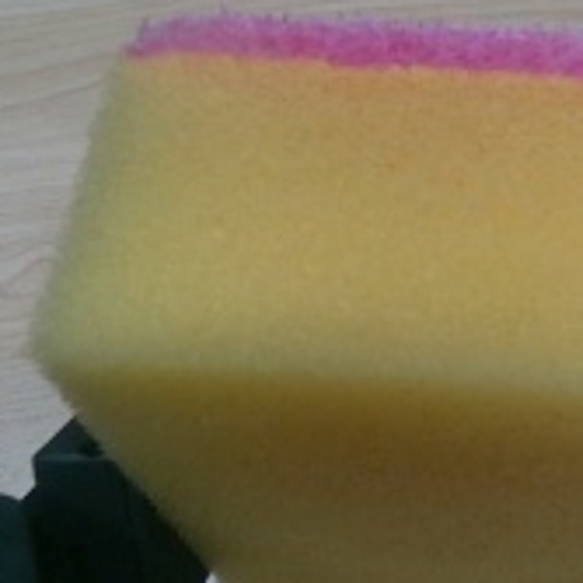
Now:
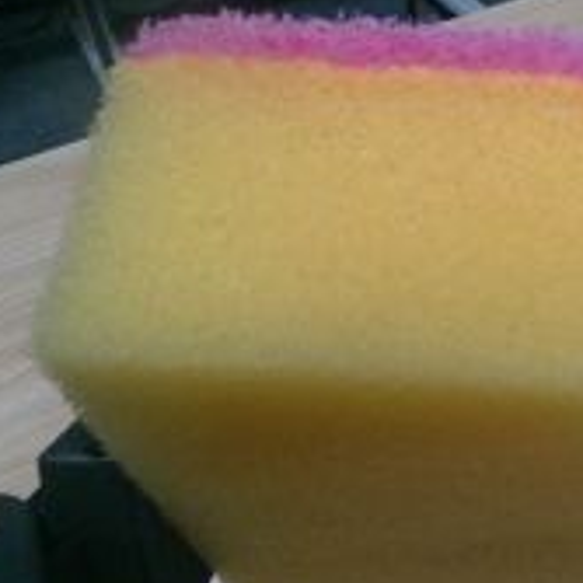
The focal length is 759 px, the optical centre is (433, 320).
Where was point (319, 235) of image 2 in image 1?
moved
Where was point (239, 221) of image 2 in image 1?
moved
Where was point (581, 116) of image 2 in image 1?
moved
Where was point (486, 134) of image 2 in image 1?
moved
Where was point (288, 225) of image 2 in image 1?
moved
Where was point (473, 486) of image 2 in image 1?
on the gripper
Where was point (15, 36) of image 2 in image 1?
out of view
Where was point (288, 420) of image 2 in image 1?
on the gripper
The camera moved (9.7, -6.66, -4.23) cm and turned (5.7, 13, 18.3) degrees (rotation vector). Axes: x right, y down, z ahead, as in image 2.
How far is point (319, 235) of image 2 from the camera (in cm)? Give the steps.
Same point in image 1: it moved, so can't triangulate
Estimated depth ≈ 4.1 cm
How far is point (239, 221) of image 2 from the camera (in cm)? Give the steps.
Same point in image 1: it moved, so can't triangulate
Estimated depth ≈ 4.1 cm
